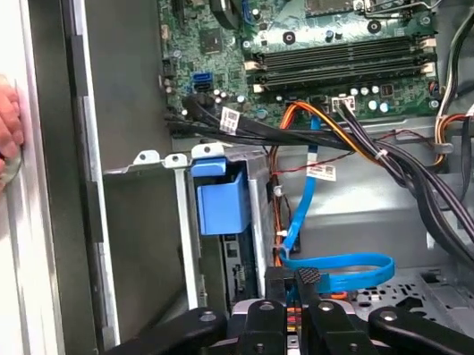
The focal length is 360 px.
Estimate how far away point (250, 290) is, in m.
0.193
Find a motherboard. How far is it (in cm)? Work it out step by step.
Location: (278, 17)
Edges: (161, 27), (434, 27)
Size in pixels = 434 - 161 = 273 px
Real size: about 24.4 cm
Depth = focal length * real size / size in pixels = 360 * 24.4 / 273 = 32.2 cm
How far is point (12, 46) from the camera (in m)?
0.375
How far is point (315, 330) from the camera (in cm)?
10.0
